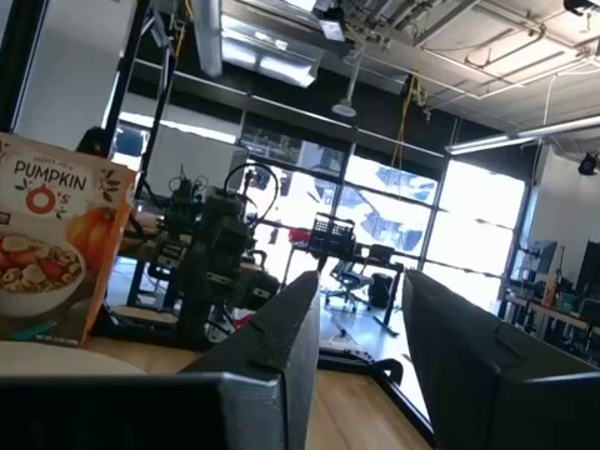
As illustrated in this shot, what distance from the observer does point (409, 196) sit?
5.10m

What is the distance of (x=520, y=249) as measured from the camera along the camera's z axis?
488.3cm

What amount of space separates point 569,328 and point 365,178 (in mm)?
2734

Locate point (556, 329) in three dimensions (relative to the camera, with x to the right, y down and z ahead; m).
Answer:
(2.399, 0.975, 3.578)

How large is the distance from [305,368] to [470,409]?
30 mm

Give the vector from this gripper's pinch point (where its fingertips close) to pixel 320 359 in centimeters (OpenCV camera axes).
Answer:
(2.3, 25.0, 70.3)

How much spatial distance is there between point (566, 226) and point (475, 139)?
1.56 meters

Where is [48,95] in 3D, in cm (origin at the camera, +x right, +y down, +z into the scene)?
(-175.8, -90.8, 298.2)

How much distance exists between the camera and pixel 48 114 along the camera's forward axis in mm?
2990

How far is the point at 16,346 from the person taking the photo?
1.900 feet

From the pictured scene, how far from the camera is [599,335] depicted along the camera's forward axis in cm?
300.4

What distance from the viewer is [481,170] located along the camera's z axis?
16.662ft

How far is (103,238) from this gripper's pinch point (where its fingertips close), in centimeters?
56.4

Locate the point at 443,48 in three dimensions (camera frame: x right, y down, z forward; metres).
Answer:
(1.393, -1.720, 3.835)

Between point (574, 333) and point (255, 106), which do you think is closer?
point (574, 333)

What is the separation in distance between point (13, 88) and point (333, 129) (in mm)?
4456

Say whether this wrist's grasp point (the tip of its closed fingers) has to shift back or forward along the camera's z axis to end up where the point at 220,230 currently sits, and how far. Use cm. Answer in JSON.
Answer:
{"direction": "forward", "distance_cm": 49.0}

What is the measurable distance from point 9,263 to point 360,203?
4.64 m

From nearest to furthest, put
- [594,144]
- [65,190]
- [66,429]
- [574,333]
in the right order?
[66,429] → [65,190] → [574,333] → [594,144]

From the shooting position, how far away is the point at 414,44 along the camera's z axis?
3765mm

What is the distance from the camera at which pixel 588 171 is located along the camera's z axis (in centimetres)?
475.3

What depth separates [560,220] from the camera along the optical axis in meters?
4.77

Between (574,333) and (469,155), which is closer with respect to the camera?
(574,333)

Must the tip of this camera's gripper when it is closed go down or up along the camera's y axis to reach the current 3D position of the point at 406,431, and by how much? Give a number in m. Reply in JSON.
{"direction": "down", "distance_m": 0.298}

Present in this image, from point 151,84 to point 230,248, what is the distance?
148.60 inches

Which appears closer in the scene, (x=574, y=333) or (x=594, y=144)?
(x=574, y=333)

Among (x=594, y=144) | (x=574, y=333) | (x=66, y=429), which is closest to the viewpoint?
(x=66, y=429)
